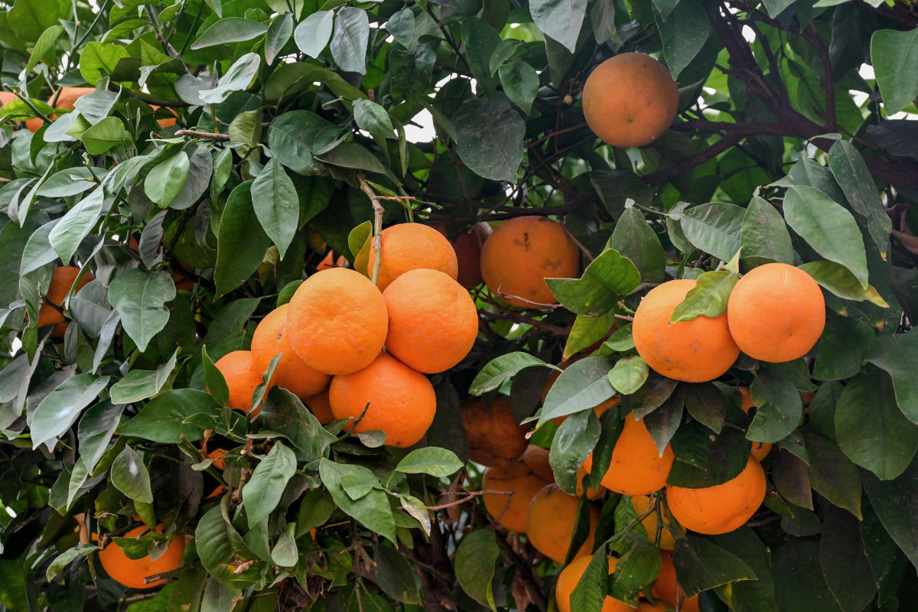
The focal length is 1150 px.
1. Find out if point column 695, row 392 is farther than 40 centimeters from the camera
Yes.
2. Which sits closer to the camera, the green leaf @ column 826, row 229 or point column 496, row 436, in this frame?
The green leaf @ column 826, row 229 is nearer.
3. how far is it the green leaf @ column 826, row 229 to point column 768, row 293
A rough figure will do.
Approximately 7 centimeters.
4. Is the small orange @ column 385, row 400 nearer than 50 centimeters to the camera or not?
No.
